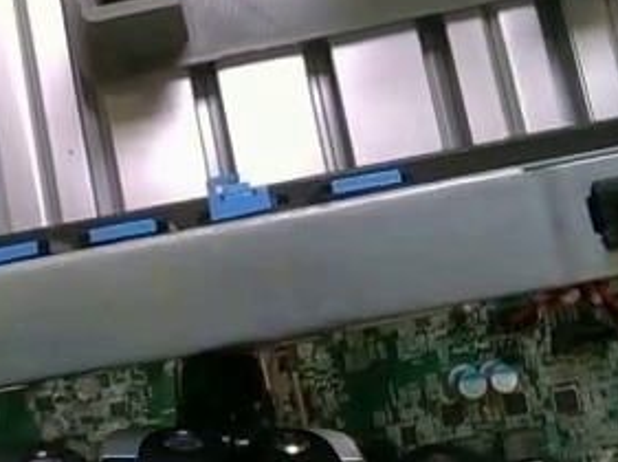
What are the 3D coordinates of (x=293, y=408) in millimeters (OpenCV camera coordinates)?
(-6, 54, 272)

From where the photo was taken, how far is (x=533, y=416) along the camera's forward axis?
0.278m

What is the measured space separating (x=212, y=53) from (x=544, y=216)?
18.6 centimetres

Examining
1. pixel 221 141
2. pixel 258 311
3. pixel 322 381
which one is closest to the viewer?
pixel 258 311

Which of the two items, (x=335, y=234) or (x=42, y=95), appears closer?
(x=335, y=234)

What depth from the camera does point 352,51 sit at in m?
0.298

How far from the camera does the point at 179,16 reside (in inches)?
10.32

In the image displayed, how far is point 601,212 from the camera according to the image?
12.5 cm

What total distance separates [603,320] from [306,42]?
12.6 centimetres

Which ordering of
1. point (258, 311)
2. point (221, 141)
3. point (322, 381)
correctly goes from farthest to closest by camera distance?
point (221, 141) → point (322, 381) → point (258, 311)

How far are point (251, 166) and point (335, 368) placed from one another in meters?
0.072

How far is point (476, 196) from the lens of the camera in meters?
0.124

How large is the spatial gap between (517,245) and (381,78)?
18.3cm

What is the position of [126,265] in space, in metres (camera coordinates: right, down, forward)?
(-0.025, 0.005, 0.119)

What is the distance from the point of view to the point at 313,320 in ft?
0.399

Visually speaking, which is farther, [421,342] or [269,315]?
[421,342]

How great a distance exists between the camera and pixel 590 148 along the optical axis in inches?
11.19

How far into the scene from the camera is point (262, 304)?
0.396 feet

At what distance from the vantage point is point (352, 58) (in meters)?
0.298

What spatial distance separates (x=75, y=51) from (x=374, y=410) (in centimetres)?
15.4

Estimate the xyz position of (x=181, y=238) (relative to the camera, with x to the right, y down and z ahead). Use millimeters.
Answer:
(-18, 1, 120)
